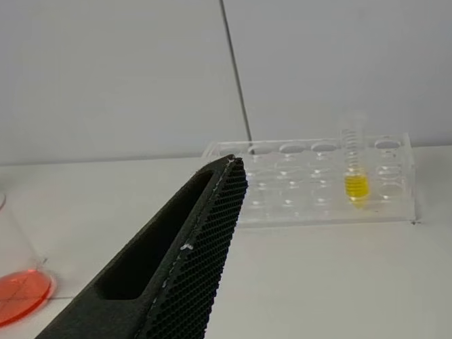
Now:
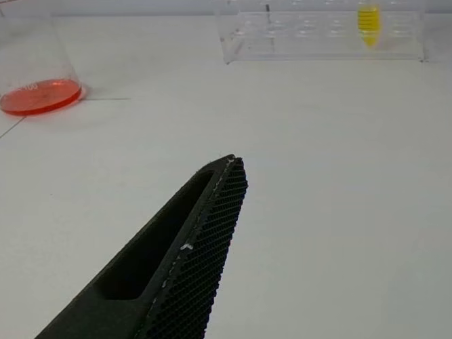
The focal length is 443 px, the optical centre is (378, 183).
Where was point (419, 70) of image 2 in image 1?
[412, 236]
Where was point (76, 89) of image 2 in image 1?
[45, 284]
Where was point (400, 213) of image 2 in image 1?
out of view
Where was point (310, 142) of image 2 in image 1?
out of view
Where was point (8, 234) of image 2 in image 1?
out of view
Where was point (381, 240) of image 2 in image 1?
out of view
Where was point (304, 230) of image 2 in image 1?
out of view
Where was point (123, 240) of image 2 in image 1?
out of view
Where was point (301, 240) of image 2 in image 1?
out of view
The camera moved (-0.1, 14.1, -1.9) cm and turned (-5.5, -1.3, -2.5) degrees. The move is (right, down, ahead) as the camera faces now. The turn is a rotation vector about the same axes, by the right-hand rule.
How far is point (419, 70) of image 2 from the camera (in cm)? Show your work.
Same point in image 1: (412, 236)
Lens distortion: small
Corrected for the turn = (412, 236) rotated by (5.5, 1.3, 2.5) degrees = (420, 195)
Parallax in y = 195 - 70 = 125 px
Pixels from centre = 195 - 183 = 12 px
Depth = (focal length * move down - pixels from centre * move ahead) / parallax = (443 * 14.1 - 12 * (-1.9)) / 125 = (6246.3 - (-22.8)) / 125 = 6269.1 / 125 = 50.2 cm
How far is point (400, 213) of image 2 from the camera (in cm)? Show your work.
Same point in image 1: out of view, so can't triangulate
Depth: about 31.7 cm
